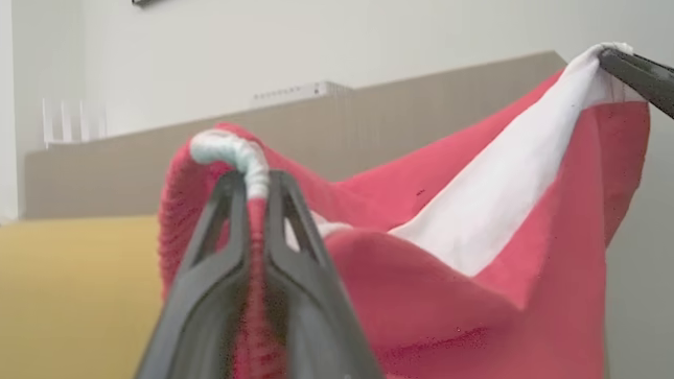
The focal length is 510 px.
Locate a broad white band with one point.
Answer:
[490, 214]

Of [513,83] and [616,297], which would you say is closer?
[513,83]

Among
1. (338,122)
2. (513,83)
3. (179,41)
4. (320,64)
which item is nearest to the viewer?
(513,83)

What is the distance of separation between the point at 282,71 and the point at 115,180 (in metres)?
0.519

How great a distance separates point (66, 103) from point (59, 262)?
895 millimetres

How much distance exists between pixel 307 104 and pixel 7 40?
1207 mm

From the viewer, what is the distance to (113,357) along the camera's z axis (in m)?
0.780

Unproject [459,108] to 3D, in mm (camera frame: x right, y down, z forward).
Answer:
(186, -127, 822)

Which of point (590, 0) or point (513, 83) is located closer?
point (513, 83)

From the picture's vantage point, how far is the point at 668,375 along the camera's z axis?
951mm

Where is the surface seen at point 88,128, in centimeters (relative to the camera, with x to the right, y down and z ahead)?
(-83.5, -20.1, 161.1)

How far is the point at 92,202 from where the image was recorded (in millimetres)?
1315

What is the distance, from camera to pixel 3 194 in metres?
1.533

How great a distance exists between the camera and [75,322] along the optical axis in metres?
0.835

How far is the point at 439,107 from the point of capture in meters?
0.838

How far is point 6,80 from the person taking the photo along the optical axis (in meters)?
1.505

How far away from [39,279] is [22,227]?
0.255 meters

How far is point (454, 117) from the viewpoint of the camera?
0.824 meters
